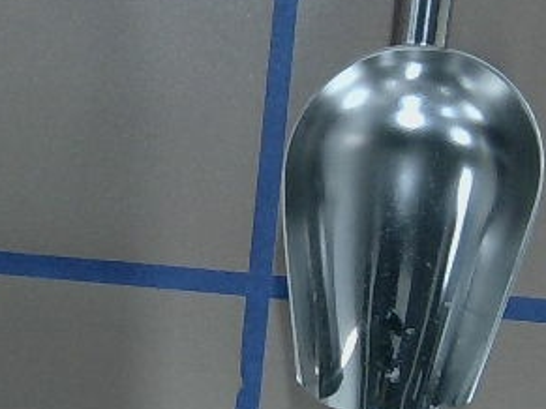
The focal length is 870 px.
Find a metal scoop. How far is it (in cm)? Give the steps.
Location: (417, 154)
Edges: (301, 119), (533, 119)
Span in pixels = 533 - 301 = 232 px
True span ≈ 8.5 cm
Depth = focal length · true span / span in pixels = 870 · 8.5 / 232 = 31.9 cm
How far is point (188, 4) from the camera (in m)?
0.37
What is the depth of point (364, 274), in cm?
33.7
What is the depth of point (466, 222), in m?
0.33
